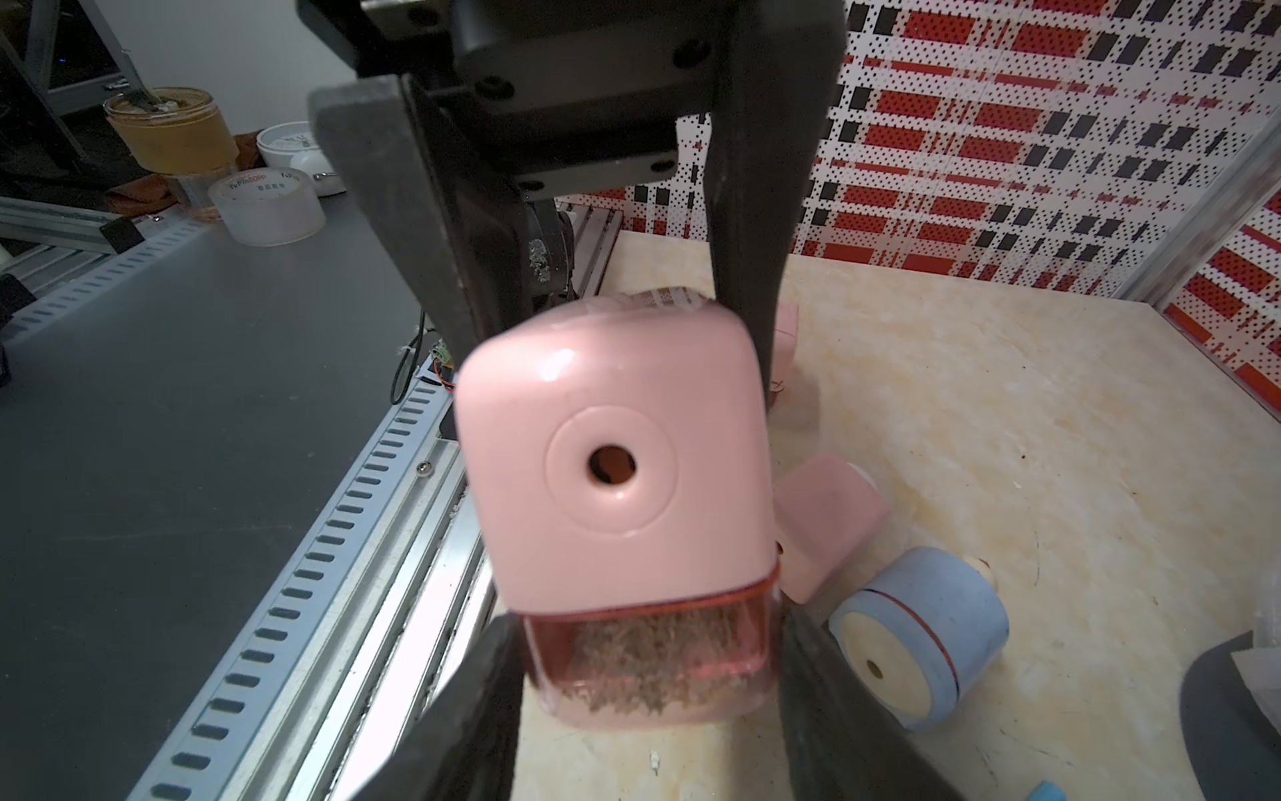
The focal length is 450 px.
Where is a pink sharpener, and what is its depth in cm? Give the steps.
Position in the image: (611, 404)
Edges: (482, 529), (771, 495)
Size in pixels = √((771 - 482)² + (529 - 495)²) = 291 px
Real size ≈ 5.3 cm
Depth = focal length · real size / size in pixels = 450 · 5.3 / 291 = 8.2 cm
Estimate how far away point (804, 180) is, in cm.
8.8
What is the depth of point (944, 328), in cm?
52.0
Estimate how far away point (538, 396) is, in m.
0.08
